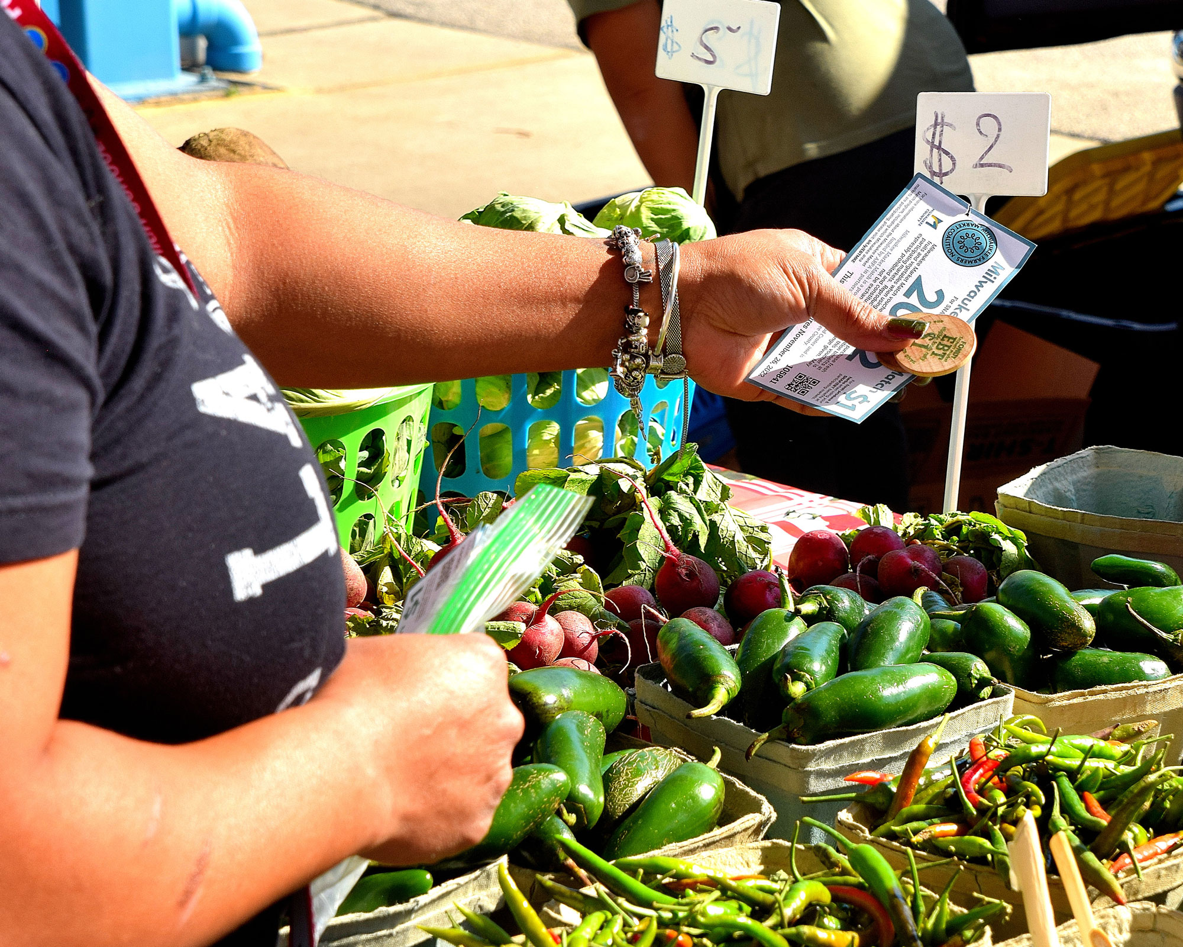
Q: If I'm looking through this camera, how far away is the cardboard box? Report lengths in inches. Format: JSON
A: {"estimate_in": 63.0}
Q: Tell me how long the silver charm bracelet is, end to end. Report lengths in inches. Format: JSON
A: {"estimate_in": 4.6}
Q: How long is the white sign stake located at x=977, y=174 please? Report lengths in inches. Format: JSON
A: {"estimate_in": 10.9}
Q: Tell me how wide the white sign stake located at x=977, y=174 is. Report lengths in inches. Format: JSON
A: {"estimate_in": 3.3}
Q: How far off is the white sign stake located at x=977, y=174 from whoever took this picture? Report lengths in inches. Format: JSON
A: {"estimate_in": 46.1}
